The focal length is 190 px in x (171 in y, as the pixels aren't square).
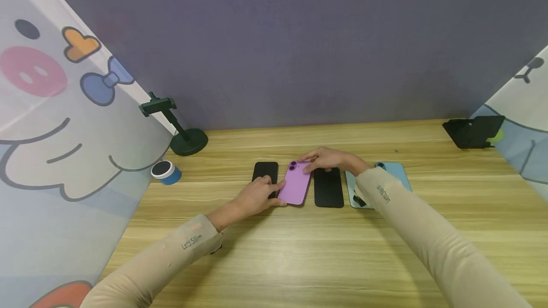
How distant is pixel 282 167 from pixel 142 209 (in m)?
0.411

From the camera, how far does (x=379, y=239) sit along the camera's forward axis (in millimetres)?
421

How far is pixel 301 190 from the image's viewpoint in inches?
19.63

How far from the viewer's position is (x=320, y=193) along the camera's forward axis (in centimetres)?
50.8

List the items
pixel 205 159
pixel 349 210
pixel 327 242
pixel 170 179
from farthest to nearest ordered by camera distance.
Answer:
pixel 205 159, pixel 170 179, pixel 349 210, pixel 327 242

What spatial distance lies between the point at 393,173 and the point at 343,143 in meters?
0.167

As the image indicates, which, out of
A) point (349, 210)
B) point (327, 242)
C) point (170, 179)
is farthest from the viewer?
point (170, 179)

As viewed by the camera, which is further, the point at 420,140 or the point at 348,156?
the point at 420,140

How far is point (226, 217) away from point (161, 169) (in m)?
0.287

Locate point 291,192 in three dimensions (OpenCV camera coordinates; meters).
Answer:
(0.041, 0.110, 0.500)

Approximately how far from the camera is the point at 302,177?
525 millimetres

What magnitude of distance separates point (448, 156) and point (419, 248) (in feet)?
1.273

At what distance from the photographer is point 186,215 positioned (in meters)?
0.507

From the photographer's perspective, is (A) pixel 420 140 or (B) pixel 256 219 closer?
(B) pixel 256 219

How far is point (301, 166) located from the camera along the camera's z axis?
0.553 metres

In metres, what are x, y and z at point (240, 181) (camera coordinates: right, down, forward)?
(-0.101, 0.087, 0.552)

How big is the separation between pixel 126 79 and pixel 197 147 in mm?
275

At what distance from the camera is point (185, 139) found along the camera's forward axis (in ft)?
2.176

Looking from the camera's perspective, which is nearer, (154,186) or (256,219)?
(256,219)

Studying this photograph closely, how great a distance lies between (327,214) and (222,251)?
26.3 cm

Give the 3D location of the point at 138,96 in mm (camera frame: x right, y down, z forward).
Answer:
(-385, -178, 540)

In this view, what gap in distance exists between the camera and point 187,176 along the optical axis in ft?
1.940

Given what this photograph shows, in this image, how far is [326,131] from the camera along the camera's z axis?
63.3 centimetres
